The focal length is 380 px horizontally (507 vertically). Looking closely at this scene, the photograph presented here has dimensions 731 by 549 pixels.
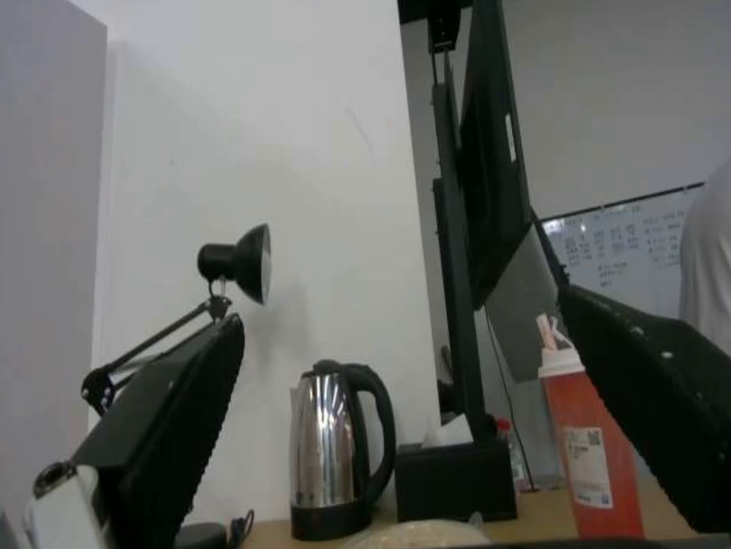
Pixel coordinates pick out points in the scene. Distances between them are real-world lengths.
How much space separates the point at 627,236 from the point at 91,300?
9.123 ft

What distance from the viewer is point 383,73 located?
0.85 meters

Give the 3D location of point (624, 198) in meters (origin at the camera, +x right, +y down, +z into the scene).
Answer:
(1.714, -0.378, 2.474)

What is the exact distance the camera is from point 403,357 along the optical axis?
2.567 feet

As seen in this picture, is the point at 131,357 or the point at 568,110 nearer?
the point at 131,357

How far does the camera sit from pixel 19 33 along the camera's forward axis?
0.81 metres

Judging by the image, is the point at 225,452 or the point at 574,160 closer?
the point at 225,452

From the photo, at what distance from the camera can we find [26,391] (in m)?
0.78

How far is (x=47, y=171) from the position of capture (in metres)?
0.83

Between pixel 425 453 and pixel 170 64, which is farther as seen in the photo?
pixel 170 64

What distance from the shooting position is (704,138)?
241.1 cm

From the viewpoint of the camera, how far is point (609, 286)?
7.823 feet

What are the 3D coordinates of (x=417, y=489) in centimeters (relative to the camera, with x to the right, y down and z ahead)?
(9.2, 28.3, 66.1)

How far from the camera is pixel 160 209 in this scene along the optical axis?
910 millimetres

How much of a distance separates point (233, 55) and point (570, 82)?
255.4 cm

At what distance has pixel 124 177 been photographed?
935 millimetres

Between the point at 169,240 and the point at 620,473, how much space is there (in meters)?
0.92

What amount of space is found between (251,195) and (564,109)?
99.75 inches

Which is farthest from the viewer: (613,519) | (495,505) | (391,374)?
(391,374)

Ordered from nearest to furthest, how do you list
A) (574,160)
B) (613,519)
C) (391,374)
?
(613,519) → (391,374) → (574,160)

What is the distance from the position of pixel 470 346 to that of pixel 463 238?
0.630ft

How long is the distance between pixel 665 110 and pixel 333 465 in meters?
2.96

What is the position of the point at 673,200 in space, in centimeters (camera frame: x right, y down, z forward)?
(194.5, -35.0, 235.4)
